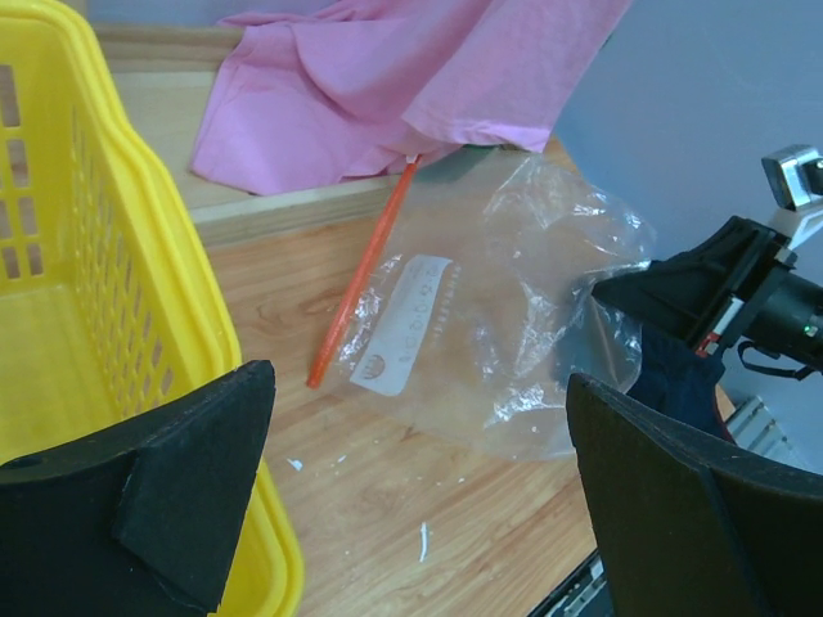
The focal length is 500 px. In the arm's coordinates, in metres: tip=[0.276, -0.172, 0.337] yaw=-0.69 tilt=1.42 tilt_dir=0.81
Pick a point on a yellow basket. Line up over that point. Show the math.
Yellow basket: at (116, 324)
Spot straight below the gripper: (252, 516)
Gap right in the picture ≈ -0.117 m
Gap up in the picture ≈ 0.087 m
Picture right, in the arm's axes = (cos(yaw), sin(yaw)) = (cos(-0.69), sin(-0.69)) = (0.771, -0.637)
Picture up, in the arm's axes = (-sin(yaw), cos(yaw)) = (0.637, 0.771)
Move = gap right × picture right + gap up × picture up = -0.117 × (0.771, -0.637) + 0.087 × (0.637, 0.771) = (-0.035, 0.142) m
Target = tip + move = (0.276, -0.172) + (-0.035, 0.142) = (0.241, -0.030) m
Distance to move = √((-0.035)² + 0.142²) = 0.146 m
Lined up already (within 0.02 m)? 0.146 ≥ 0.02, so no
